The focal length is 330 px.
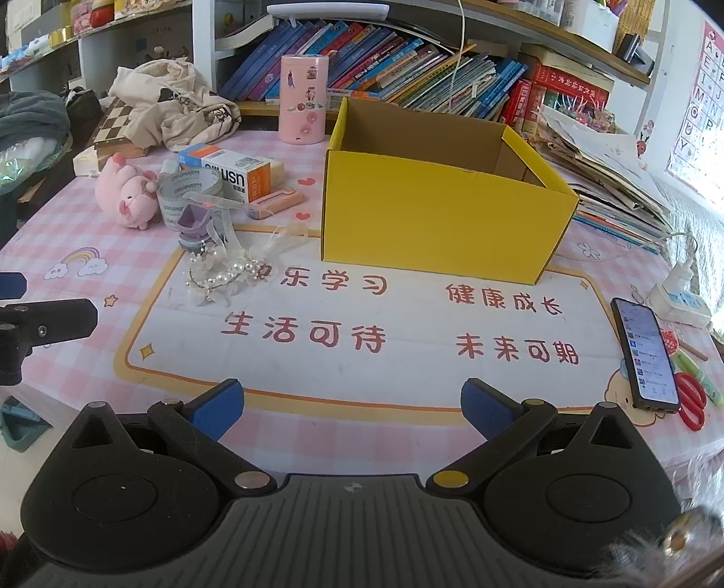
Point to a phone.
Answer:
(644,354)

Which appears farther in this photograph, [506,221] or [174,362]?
[506,221]

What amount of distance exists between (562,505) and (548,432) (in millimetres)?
35

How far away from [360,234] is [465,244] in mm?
102

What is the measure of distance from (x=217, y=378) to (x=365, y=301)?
0.480 ft

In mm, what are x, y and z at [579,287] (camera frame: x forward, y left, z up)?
(359, -293, 17)

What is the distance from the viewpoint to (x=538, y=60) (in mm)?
514

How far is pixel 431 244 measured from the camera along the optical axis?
31.5 centimetres

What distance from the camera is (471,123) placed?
408 millimetres

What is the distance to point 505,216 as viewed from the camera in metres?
0.284

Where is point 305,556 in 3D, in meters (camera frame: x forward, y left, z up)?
(0.038, 0.006, -0.037)

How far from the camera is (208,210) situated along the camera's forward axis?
30.9cm

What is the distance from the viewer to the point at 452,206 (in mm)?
281

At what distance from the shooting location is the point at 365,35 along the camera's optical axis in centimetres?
52.8

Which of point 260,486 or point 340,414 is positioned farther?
point 340,414

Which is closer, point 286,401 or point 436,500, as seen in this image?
point 436,500

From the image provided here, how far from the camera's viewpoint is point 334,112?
58.5 cm

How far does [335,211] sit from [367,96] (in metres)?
0.442
